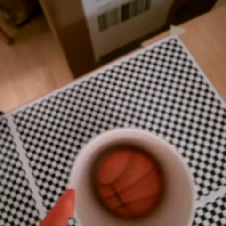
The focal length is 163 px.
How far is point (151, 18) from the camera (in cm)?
38.7
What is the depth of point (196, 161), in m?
0.205
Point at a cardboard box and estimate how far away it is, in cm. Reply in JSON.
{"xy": [124, 18], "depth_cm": 34.9}
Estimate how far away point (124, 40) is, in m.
0.421
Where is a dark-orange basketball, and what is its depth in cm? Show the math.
Location: (129, 181)
Edge pixels: (94, 182), (163, 185)
Size in the image = sqrt((163 - 94)**2 + (185 - 182)**2) = 69 px
Real size ~ 6.8 cm
Distance = focal length * real size / size in the image = 163 * 6.8 / 69 = 16.1 cm
